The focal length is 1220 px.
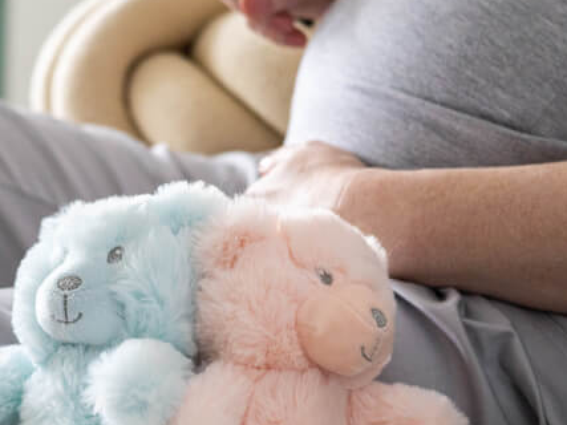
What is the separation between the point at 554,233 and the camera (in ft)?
2.39

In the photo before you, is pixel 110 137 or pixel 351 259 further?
pixel 110 137

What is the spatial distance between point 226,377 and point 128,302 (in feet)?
0.20

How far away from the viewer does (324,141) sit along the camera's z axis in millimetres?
891

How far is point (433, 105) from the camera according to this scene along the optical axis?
2.75ft

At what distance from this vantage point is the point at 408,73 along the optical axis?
2.82 ft

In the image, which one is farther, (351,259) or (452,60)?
(452,60)

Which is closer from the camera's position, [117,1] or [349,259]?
[349,259]

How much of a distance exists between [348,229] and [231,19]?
2.53 ft

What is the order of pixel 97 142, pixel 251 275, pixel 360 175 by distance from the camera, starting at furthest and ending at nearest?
pixel 97 142 → pixel 360 175 → pixel 251 275

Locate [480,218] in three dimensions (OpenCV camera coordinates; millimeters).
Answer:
(115, 4, 738)

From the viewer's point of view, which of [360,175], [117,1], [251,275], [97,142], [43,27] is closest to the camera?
[251,275]

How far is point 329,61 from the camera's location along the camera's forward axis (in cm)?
93

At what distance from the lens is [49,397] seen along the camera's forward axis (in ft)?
2.03

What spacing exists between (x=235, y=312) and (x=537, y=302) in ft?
0.74

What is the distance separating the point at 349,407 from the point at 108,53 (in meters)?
0.77

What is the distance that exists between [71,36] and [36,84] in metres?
0.07

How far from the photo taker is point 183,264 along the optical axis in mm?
617

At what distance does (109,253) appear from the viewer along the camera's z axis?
608 millimetres

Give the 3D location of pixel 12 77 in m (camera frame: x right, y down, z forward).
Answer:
(-0.51, -0.25, 2.26)

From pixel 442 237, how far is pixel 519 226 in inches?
1.7

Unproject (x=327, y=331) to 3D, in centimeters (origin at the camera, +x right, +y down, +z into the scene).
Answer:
(2, 6, 60)

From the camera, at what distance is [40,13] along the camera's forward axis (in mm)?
2225
